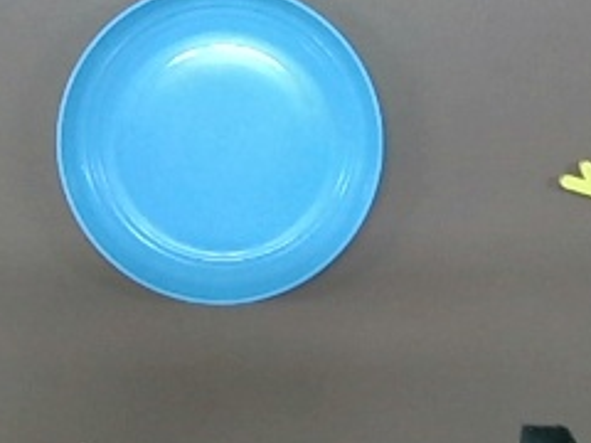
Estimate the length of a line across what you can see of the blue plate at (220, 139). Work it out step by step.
True size: about 19.8 cm
Edges: (57, 142), (385, 142)
Size in pixels = 385 - 57 = 328 px
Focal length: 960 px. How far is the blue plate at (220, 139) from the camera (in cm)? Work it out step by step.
Distance from the camera = focal length * true size / size in pixels = 960 * 19.8 / 328 = 58.0 cm
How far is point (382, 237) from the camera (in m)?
0.61
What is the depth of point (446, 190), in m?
0.61
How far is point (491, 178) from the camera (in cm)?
60.9
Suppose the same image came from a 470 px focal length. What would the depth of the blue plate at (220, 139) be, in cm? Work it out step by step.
Distance from the camera = focal length * true size / size in pixels = 470 * 19.8 / 328 = 28.4 cm
